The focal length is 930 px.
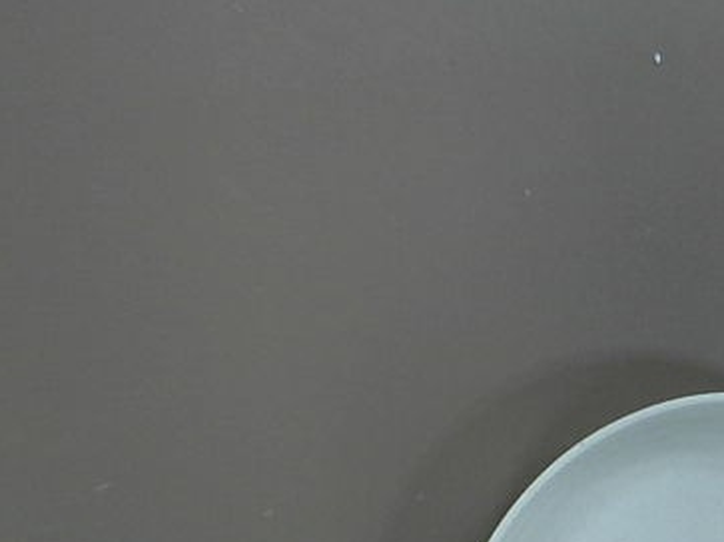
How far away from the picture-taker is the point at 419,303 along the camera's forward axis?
14.22 inches

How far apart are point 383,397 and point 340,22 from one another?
0.482ft

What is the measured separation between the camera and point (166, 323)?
1.155 feet

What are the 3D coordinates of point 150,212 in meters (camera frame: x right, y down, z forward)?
(-0.078, -0.022, 0.353)

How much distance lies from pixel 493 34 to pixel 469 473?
174mm

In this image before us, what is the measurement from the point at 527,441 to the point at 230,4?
20.4 centimetres

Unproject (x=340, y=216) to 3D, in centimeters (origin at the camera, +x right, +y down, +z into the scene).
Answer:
(-0.8, -2.1, 36.0)

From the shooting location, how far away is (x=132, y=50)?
1.168ft

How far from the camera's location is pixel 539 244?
14.28 inches

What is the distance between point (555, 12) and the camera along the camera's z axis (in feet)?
1.21

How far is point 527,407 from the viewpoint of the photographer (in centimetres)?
35.9

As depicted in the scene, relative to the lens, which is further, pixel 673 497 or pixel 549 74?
pixel 549 74

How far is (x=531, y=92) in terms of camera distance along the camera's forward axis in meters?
0.37

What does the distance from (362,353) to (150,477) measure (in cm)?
8.9

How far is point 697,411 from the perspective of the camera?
33.8 cm

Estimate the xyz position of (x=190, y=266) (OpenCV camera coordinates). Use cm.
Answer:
(-6.4, -0.2, 35.4)

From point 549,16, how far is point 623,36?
0.103ft

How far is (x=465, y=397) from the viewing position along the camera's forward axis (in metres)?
0.36

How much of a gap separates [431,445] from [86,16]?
0.21m
